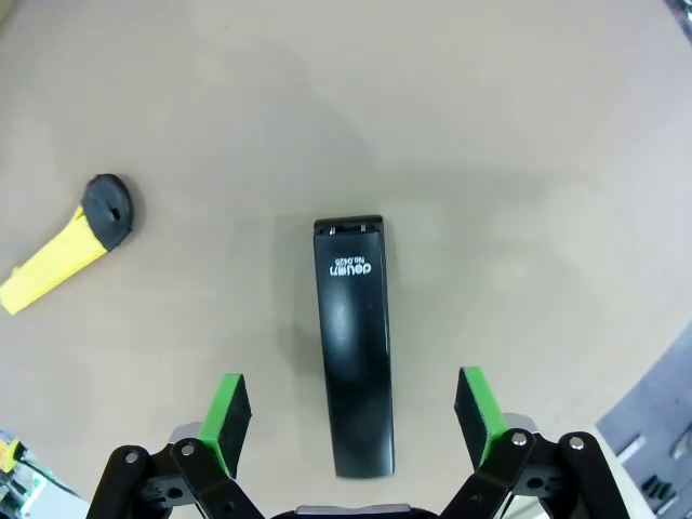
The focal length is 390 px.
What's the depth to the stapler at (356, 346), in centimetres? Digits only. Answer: 15.6
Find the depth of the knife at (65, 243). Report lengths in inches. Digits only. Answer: 7.0
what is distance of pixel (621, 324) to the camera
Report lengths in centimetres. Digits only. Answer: 20.2
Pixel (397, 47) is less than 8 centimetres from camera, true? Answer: No
